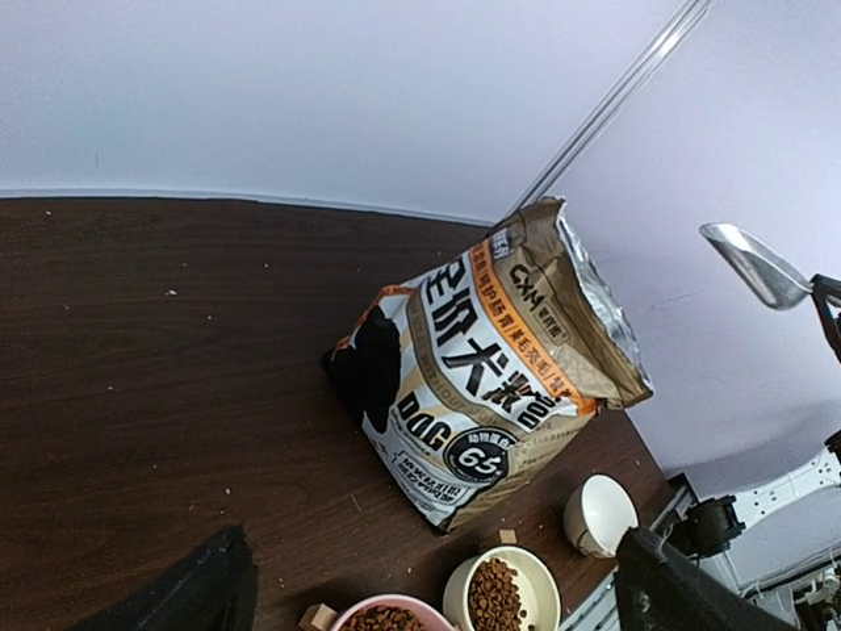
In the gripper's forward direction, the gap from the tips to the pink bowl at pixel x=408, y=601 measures 14 centimetres.
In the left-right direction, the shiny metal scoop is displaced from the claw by 28 centimetres right.
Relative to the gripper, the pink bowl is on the left.
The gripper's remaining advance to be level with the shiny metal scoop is 23 centimetres.
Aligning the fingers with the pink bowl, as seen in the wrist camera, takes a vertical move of 26 centimetres down.
